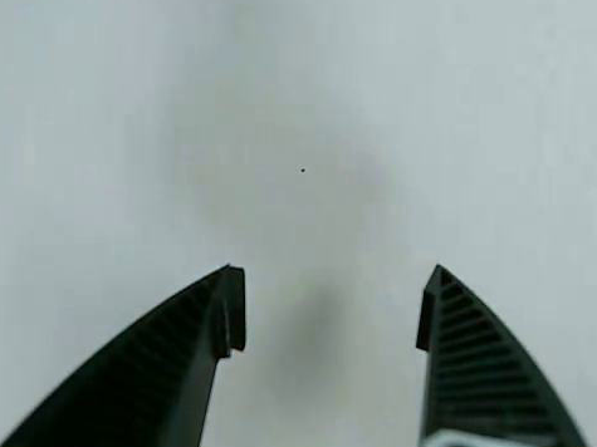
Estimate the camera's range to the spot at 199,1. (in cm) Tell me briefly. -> The spot at 199,1 is at a depth of 20.6 cm.
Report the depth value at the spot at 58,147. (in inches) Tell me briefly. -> The range from the camera to the spot at 58,147 is 9.1 in.
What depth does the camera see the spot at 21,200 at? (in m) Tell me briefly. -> The spot at 21,200 has a depth from the camera of 0.238 m.
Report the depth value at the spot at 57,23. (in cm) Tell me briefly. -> In this image, the depth of the spot at 57,23 is roughly 23.5 cm.
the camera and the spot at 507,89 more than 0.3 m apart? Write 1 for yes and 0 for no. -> 0
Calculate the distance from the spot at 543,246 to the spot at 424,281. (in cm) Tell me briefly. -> The straight-line distance between the spot at 543,246 and the spot at 424,281 is 3.4 cm.
